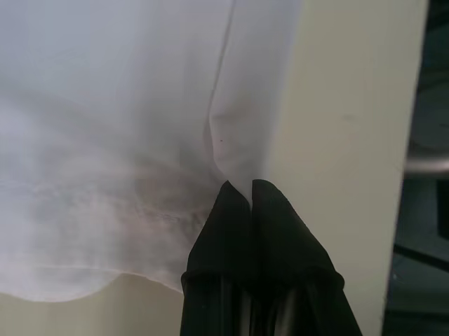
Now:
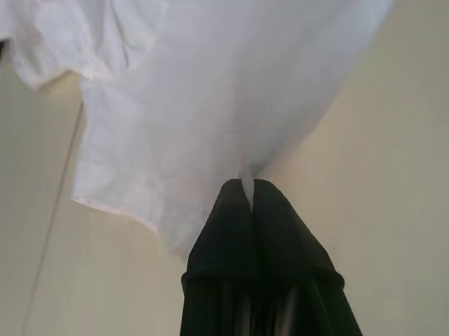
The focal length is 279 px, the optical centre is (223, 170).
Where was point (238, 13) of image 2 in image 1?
out of view
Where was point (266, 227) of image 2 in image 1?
on the gripper
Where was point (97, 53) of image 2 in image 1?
out of view
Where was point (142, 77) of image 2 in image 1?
out of view
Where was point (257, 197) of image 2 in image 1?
on the gripper
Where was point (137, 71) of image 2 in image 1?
out of view
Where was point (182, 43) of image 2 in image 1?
out of view
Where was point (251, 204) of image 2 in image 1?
on the gripper
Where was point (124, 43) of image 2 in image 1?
out of view
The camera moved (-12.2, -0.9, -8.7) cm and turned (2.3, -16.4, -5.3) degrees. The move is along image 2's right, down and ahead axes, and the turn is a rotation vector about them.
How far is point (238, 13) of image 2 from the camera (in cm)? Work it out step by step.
Match in image 1: out of view, so can't triangulate
Depth ≈ 18.4 cm
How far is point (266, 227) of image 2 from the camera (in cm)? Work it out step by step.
Match in image 1: it moves with the camera, so can't triangulate
Depth ≈ 6.5 cm
